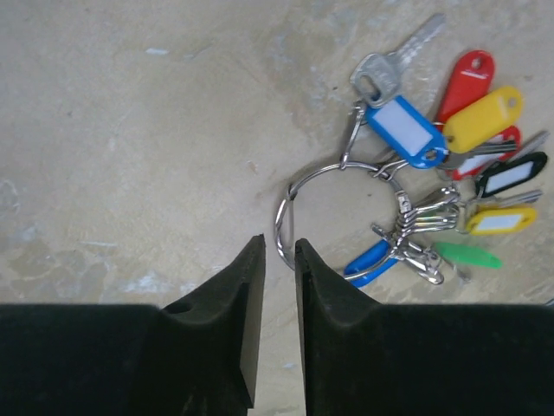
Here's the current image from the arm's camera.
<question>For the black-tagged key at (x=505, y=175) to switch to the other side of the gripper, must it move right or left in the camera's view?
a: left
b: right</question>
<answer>a</answer>
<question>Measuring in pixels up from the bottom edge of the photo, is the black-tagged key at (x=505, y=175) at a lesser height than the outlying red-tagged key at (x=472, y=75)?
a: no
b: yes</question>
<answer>b</answer>
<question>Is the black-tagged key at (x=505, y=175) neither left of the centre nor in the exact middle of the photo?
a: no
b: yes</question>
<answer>b</answer>
